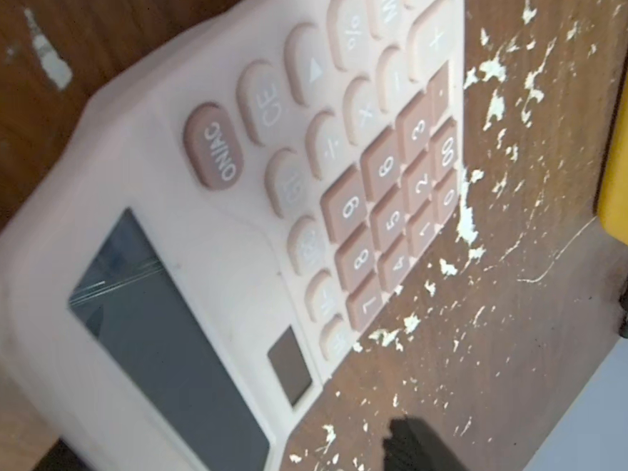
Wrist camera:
1. Quick check: how far is the point at (419,246) from the point at (150,205)? (Unit: mm)
112
2. What's the 3D distance the point at (7,99) to the point at (264,158)? (Unit: mm)
51
3. Determine whether the point at (264,158) or the point at (407,153) is closer to the camera.
point at (264,158)
4. So how far away from us is the point at (7,99) in this picture? (Unit: mm)
79
5. The point at (150,205) vs the point at (419,246): is the first one nearer the camera? Answer yes or no.
Yes
